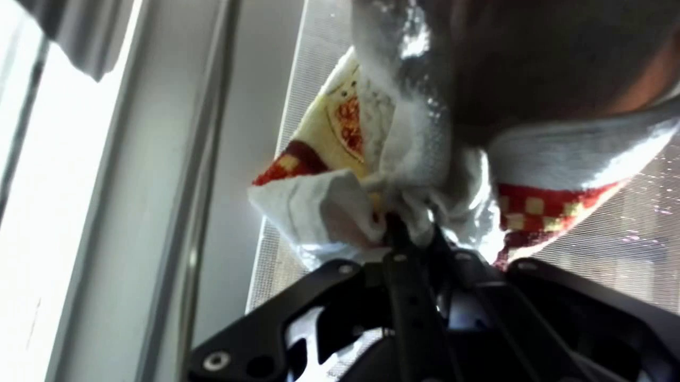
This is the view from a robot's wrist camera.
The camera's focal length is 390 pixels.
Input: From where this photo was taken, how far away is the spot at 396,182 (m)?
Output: 0.151 m
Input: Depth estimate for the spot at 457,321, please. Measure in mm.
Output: 115 mm
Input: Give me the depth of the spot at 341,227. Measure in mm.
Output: 145 mm
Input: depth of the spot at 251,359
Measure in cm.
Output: 8.4 cm
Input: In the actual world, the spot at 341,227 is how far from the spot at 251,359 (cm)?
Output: 6.8 cm
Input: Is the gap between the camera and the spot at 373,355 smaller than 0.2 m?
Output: yes
